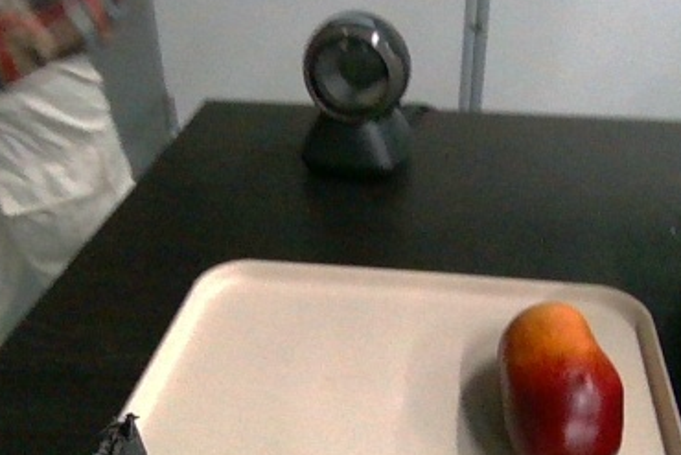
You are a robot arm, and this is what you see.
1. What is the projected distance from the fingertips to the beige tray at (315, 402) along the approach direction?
25.7cm.
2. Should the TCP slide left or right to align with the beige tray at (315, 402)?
Left!
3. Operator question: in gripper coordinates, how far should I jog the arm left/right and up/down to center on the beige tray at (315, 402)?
4.2cm to the left, 21.4cm down.
